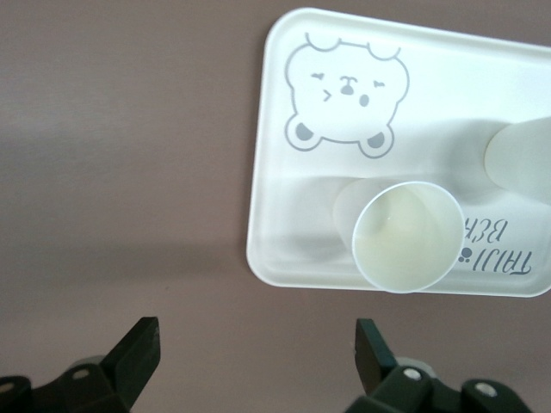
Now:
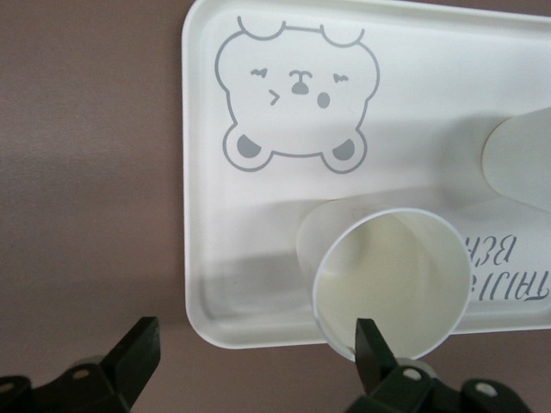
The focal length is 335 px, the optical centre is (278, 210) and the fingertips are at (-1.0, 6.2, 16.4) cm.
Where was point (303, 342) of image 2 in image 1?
[333, 286]
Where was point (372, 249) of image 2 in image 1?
[392, 218]
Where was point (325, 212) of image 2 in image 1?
[360, 186]
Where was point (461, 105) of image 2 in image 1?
[472, 111]
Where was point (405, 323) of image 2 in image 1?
[413, 269]
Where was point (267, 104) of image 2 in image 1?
[321, 100]
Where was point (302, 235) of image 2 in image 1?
[340, 202]
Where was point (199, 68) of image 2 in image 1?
[274, 69]
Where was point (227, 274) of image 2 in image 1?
[279, 229]
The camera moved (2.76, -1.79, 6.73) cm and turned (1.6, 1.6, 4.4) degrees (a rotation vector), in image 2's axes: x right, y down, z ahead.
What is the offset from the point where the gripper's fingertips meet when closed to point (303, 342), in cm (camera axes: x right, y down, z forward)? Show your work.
In image 1: (333, 286)
Lens distortion: small
Without the rotation = (333, 286) rotated by (-1.6, -1.6, -4.4) degrees = (330, 291)
Disparity in y = 291 - 342 = -51 px
Pixels from centre = 291 - 210 = 81 px
Depth = (focal length * move down - pixels from centre * move ahead) / disparity = (335 * (-1.79) - 81 * 6.73) / (-51) = (-599.65 - 545.13) / (-51) = -1144.78 / (-51) = 22.4 cm
Right of the camera = (x - centre x) * depth / focal length = (303 - 278) * 22.4 / 335 = 1.7 cm
Down from the camera = (y - centre y) * depth / focal length = (342 - 210) * 22.4 / 335 = 8.8 cm
Offset = (right, down, depth) - fingertips = (1.7, 8.8, 22.4) - (-1.0, 6.2, 16.4) = (2.7, 2.6, 6.0) cm
Is that point where the fingertips would close? no
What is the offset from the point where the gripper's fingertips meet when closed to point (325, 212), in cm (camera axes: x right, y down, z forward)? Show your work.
In image 1: (360, 186)
Lens distortion: small
Without the rotation = (360, 186) rotated by (-1.6, -1.6, -4.4) degrees = (348, 190)
Disparity in x = 348 - 325 = 23 px
Pixels from centre = 348 - 278 = 70 px
Depth = (focal length * move right - pixels from centre * move ahead) / disparity = (335 * 2.76 - 70 * 6.73) / 23 = (924.6 - 471.1) / 23 = 453.5 / 23 = 19.7 cm
Right of the camera = (x - centre x) * depth / focal length = (325 - 278) * 19.7 / 335 = 2.8 cm
Down from the camera = (y - centre y) * depth / focal length = (212 - 210) * 19.7 / 335 = 0.1 cm
Offset = (right, down, depth) - fingertips = (2.8, 0.1, 19.7) - (-1.0, 6.2, 16.4) = (3.8, -6.1, 3.3) cm
Is that point where the fingertips would close? no
